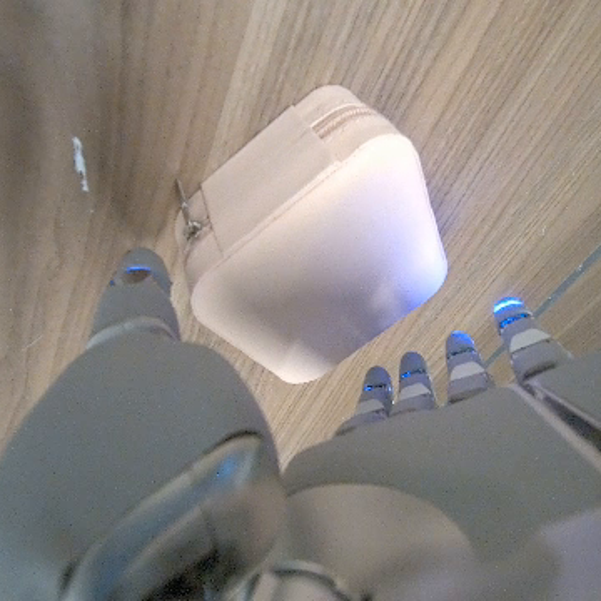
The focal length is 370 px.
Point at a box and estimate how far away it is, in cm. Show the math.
Position in the image: (314, 232)
Edges: (197, 319), (420, 160)
Size in pixels = sqrt((420 - 197)^2 + (319 - 160)^2) = 274 px
Real size ≈ 9.9 cm
Distance = focal length * real size / size in pixels = 370 * 9.9 / 274 = 13.4 cm
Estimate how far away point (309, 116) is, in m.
0.15
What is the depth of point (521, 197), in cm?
25.2
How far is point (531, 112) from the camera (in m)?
0.21
